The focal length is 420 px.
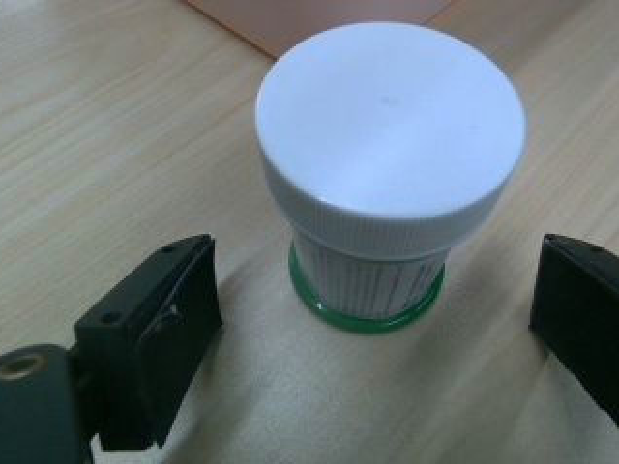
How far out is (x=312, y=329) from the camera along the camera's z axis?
10.1 centimetres

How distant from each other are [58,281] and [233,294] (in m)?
0.04

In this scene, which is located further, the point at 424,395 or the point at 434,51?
the point at 424,395

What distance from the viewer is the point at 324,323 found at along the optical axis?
4.02 inches

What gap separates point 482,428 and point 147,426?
68mm

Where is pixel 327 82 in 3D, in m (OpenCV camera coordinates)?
(0.003, -0.023, 0.065)

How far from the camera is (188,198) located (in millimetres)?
121

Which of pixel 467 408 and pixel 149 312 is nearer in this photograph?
pixel 149 312

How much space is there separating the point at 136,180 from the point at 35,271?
3.5cm

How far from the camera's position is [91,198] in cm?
12.3

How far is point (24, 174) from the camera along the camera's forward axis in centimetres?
12.8

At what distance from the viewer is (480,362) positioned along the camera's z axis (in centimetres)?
9.6

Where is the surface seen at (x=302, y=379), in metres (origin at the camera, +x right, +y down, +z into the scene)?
(-0.001, 0.034, 0.096)

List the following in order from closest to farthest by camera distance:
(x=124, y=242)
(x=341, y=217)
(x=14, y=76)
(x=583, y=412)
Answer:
(x=341, y=217), (x=583, y=412), (x=124, y=242), (x=14, y=76)

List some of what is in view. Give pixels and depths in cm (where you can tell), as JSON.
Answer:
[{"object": "pink box", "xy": [312, 18]}, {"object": "white-capped jar", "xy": [389, 163], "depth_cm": 5.7}]

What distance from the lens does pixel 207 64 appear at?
5.84 inches

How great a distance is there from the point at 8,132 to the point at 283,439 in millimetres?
125

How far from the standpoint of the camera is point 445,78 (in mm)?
65
